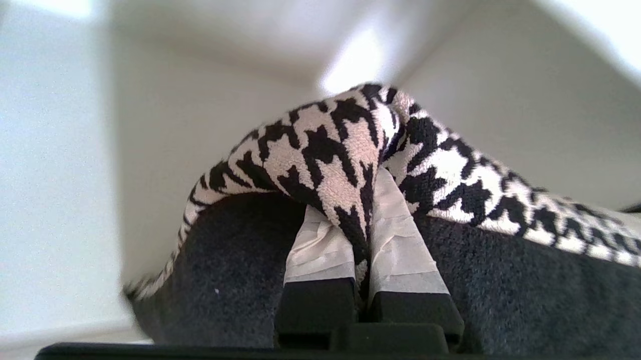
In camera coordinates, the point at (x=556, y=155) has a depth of 0.508 meters.
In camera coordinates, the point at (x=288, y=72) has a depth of 0.624 meters.
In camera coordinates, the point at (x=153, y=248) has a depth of 0.438 meters.
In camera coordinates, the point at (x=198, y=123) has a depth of 0.569 meters.
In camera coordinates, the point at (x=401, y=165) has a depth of 0.145 meters.
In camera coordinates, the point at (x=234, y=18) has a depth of 0.502 meters.
